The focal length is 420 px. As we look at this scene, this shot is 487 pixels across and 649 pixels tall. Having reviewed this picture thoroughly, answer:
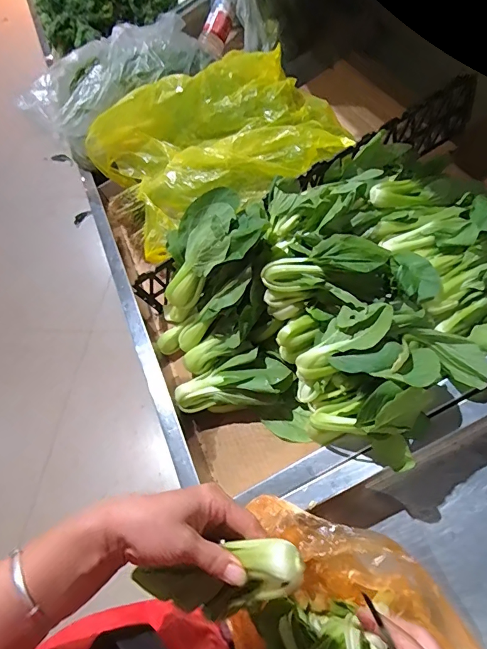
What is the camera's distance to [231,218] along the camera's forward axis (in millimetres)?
585

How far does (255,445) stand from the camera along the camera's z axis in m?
0.579

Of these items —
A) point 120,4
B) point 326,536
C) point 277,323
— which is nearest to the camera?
point 326,536

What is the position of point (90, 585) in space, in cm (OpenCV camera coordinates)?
(-11.7, 19.8, 31.6)

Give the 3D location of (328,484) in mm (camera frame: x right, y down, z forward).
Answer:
(98, 184, 480)

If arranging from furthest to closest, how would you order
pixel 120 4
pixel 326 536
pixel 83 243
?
1. pixel 83 243
2. pixel 120 4
3. pixel 326 536

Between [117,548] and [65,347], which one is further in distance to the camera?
[65,347]

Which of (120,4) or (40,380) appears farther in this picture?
(40,380)

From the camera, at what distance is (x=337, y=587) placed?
459mm

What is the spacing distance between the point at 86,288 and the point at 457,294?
152.4 centimetres

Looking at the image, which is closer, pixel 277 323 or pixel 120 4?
pixel 277 323

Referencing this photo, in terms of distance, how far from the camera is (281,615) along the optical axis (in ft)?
1.364

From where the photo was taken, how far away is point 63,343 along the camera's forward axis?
1.622m

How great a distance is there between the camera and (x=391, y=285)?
0.530 metres

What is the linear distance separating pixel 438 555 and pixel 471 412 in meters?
0.166

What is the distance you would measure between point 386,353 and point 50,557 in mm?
367

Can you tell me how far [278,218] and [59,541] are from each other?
468mm

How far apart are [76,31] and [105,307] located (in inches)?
34.86

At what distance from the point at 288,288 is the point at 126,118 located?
450mm

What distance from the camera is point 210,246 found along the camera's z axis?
1.925ft

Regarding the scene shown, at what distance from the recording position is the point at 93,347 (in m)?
1.540

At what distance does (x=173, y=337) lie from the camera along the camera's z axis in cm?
66.3

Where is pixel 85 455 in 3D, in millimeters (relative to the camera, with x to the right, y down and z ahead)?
(-530, 442, 1396)
